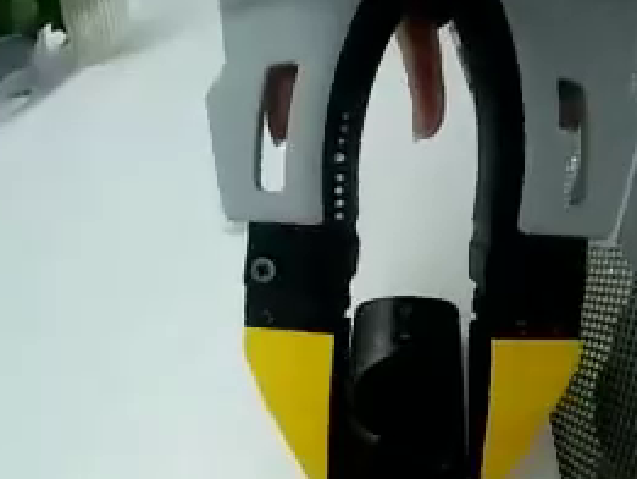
What's the camera's distance to point (x=294, y=189) in cm? Roughly is fine.
=> about 11cm
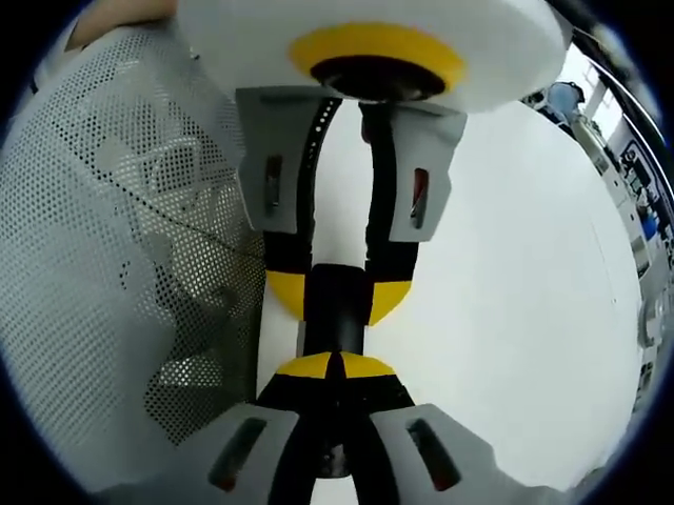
What's the camera's distance to point (x=454, y=280) in cm? Roughly is fine.
=> about 16cm
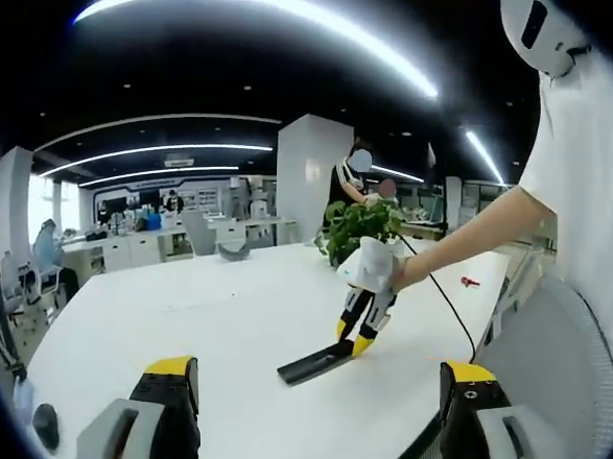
What's the camera's distance to point (x=211, y=297) in cm? Roughly is fine.
=> about 59cm
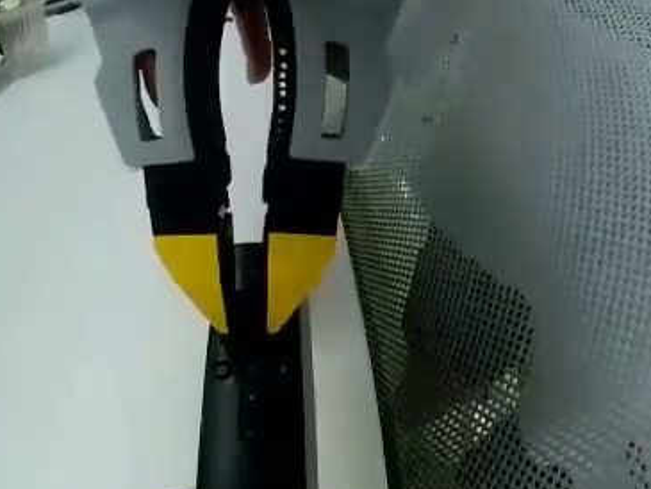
What's the camera's distance to point (x=377, y=375) in cm? Roughly is fine.
=> about 17cm
